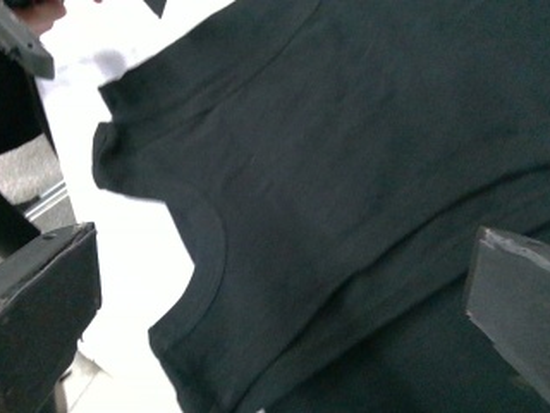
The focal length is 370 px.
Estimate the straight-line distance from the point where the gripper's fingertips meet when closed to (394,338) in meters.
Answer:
0.082

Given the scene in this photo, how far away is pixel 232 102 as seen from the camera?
0.259m

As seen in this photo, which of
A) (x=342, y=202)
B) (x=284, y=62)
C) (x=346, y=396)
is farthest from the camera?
(x=284, y=62)

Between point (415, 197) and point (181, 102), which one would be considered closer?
point (415, 197)

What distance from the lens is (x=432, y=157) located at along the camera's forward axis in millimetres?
193

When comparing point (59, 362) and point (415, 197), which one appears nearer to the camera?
point (59, 362)

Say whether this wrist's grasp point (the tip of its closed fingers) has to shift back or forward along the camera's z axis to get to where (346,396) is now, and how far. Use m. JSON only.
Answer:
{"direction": "forward", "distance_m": 0.039}

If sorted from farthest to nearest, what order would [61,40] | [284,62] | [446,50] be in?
[61,40] → [284,62] → [446,50]

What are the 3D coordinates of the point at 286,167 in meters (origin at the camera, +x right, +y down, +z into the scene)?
(0.006, -0.022, 0.218)

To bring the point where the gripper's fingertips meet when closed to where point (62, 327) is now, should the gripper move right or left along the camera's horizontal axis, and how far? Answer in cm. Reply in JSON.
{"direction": "left", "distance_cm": 4.1}

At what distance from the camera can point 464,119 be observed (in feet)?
0.652

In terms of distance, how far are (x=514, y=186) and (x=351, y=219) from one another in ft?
0.236

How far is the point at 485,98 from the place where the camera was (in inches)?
7.94

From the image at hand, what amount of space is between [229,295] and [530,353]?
134 mm

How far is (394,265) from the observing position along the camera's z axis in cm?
17.2

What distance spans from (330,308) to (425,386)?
1.81 inches

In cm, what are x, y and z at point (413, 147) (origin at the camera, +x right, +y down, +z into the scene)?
(7.1, -3.1, 19.9)

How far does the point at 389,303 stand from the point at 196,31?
27.0 centimetres

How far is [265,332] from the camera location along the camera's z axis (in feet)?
0.567

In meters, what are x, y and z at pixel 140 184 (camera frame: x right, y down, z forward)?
(-0.092, -0.015, 0.248)

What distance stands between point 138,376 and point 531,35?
0.275 m

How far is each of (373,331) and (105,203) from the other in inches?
7.45

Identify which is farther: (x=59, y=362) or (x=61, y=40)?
(x=61, y=40)

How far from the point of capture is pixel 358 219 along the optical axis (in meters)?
0.188

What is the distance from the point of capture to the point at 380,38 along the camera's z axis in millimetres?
246

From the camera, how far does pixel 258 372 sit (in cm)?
16.5

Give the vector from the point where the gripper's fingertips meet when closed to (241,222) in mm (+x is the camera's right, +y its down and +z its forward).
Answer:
(-18, 3, 96)
